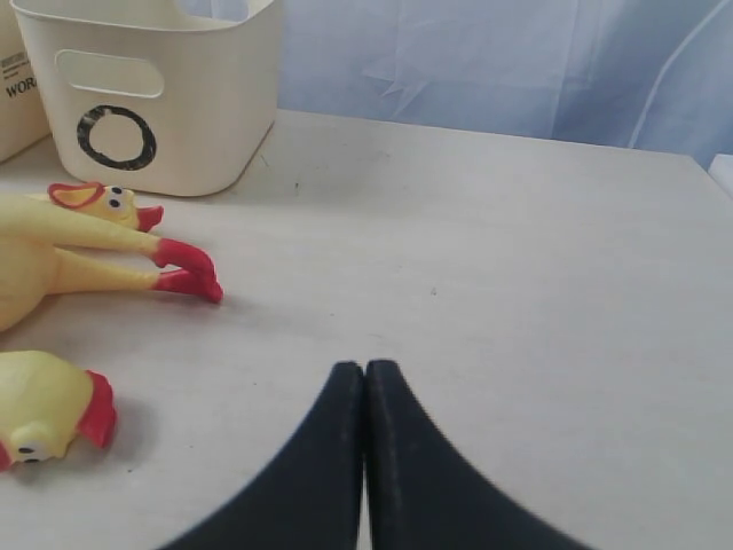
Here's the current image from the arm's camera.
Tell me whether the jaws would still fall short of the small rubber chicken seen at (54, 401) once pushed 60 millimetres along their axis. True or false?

True

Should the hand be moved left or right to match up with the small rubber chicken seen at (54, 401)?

Left

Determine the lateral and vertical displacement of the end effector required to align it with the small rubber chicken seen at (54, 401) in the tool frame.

Left by 147 millimetres / down by 91 millimetres

